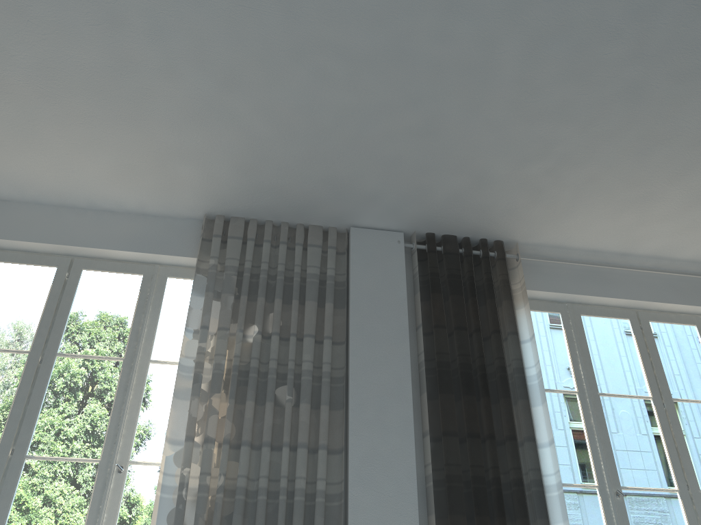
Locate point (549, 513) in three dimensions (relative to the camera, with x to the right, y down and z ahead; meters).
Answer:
(1.12, 1.38, 3.42)

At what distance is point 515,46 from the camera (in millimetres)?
2994

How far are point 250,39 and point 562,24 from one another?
59.1 inches

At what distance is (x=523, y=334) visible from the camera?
4.04 metres

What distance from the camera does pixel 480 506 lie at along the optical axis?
3.26 metres

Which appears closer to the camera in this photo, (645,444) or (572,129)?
(572,129)

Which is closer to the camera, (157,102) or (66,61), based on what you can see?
(66,61)

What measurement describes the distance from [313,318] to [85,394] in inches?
54.7

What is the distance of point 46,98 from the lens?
3.29 m

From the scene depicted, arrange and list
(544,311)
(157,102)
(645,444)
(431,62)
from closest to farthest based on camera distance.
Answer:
(431,62) → (157,102) → (645,444) → (544,311)

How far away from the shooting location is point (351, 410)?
3454 millimetres

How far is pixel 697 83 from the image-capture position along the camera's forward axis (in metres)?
3.17

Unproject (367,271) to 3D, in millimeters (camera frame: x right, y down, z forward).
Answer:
(110, 10, 3998)

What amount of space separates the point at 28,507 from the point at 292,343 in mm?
1612

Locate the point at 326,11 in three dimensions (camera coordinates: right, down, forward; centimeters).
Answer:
(-11, -121, 284)

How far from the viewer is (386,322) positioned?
381cm

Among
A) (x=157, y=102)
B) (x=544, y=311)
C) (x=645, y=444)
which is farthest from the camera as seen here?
(x=544, y=311)

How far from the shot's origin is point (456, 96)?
10.7 feet

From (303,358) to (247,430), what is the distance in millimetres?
538

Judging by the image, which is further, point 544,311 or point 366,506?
point 544,311

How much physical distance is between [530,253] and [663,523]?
191cm

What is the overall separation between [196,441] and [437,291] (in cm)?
176

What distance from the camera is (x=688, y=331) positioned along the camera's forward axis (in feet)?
14.6
